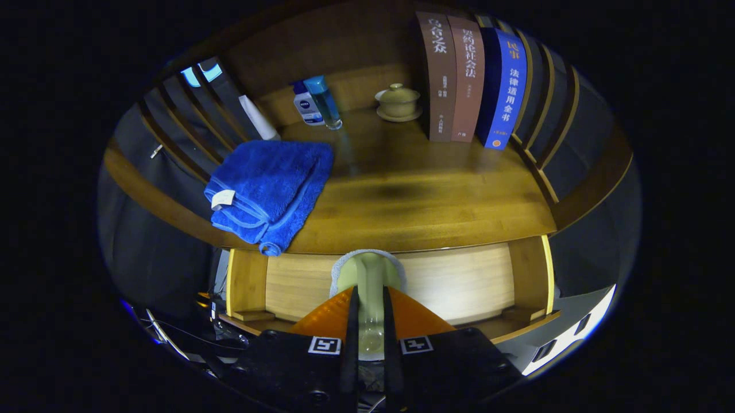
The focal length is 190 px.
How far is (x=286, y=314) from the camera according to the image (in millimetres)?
287

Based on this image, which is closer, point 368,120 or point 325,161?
point 325,161

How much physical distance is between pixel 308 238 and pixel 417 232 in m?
0.136

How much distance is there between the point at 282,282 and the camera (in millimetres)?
316

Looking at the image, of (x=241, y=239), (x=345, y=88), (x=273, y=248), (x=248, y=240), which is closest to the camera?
(x=273, y=248)

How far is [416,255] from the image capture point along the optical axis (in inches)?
11.80

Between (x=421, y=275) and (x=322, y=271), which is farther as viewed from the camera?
(x=322, y=271)

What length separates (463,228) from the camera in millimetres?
201

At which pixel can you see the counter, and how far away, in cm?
(413, 201), 23.0 cm

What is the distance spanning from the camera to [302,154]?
0.738 feet

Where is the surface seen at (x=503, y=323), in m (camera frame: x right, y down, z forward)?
(0.214, 0.203, 0.194)

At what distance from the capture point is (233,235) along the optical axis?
0.817ft

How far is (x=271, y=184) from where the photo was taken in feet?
0.686

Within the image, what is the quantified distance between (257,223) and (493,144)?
0.366 meters

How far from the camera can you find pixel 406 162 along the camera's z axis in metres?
0.261

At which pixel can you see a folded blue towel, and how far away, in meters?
(267, 192), 0.204 meters

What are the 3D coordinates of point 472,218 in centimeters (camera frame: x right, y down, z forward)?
(12.1, 0.6, 20.4)

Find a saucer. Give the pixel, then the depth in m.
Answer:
[399,119], 0.290 m

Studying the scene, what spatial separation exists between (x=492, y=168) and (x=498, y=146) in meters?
0.055

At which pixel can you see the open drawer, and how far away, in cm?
[459,281], 26.9 cm

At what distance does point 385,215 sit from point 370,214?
0.018 m

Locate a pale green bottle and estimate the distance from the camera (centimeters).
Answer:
(370, 287), 12.7 centimeters
